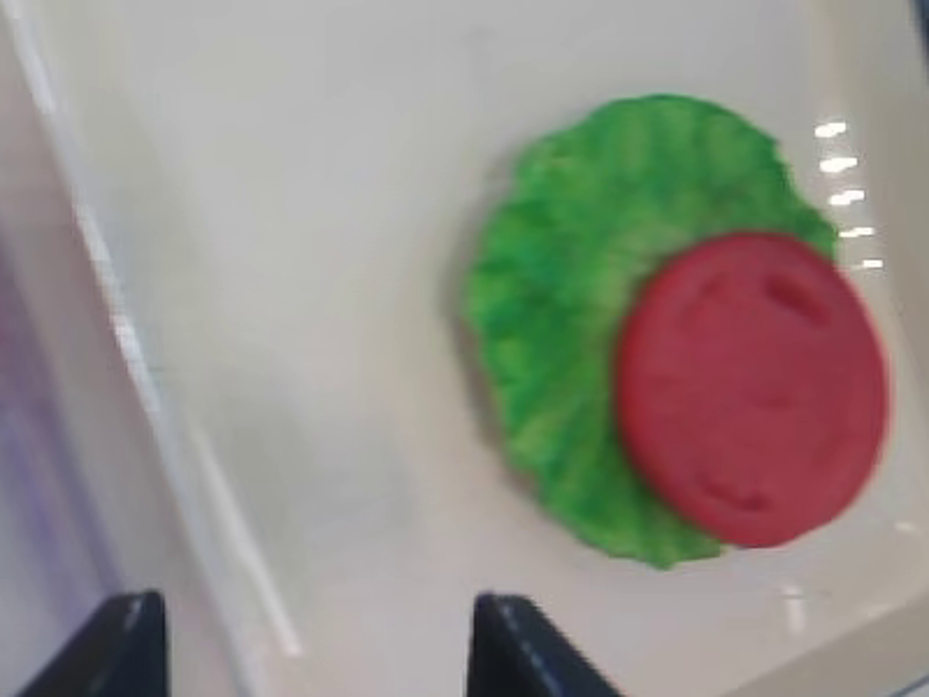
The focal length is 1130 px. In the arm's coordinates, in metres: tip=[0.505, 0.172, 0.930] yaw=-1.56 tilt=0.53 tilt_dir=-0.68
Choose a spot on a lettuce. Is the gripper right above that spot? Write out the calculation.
Lettuce: pixel (660, 173)
Where the gripper would land: (80, 514)
Gap right in the picture ≈ 0.147 m
Gap up in the picture ≈ 0.085 m
Picture right, in the arm's axes = (cos(yaw), sin(yaw)) = (cos(-1.56), sin(-1.56)) = (0.011, -1.000)
Picture up, in the arm's axes = (-sin(yaw), cos(yaw)) = (1.000, 0.011)
Move = gap right × picture right + gap up × picture up = 0.147 × (0.011, -1.000) + 0.085 × (1.000, 0.011) = (0.087, -0.146) m
Target = tip + move = (0.505, 0.172) + (0.087, -0.146) = (0.592, 0.026) m
Distance to move = √(0.087² + (-0.146)²) = 0.170 m
Lined up (within 0.02 m)? 0.170 ≥ 0.02, so no
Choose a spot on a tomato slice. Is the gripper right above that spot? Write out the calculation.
Tomato slice: pixel (753, 382)
Where the gripper would land: (80, 514)
Gap right in the picture ≈ 0.166 m
Gap up in the picture ≈ 0.030 m
Picture right, in the arm's axes = (cos(yaw), sin(yaw)) = (cos(-1.56), sin(-1.56)) = (0.011, -1.000)
Picture up, in the arm's axes = (-sin(yaw), cos(yaw)) = (1.000, 0.011)
Move = gap right × picture right + gap up × picture up = 0.166 × (0.011, -1.000) + 0.030 × (1.000, 0.011) = (0.032, -0.166) m
Target = tip + move = (0.505, 0.172) + (0.032, -0.166) = (0.537, 0.006) m
Distance to move = √(0.032² + (-0.166)²) = 0.169 m
Lined up (within 0.02 m)? 0.169 ≥ 0.02, so no
